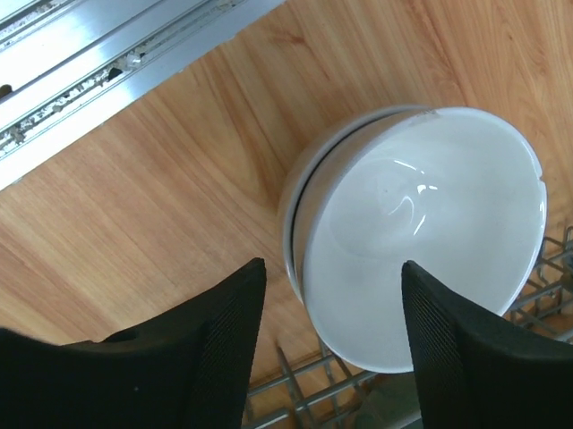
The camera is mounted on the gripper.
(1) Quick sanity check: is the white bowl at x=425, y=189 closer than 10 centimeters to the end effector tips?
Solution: Yes.
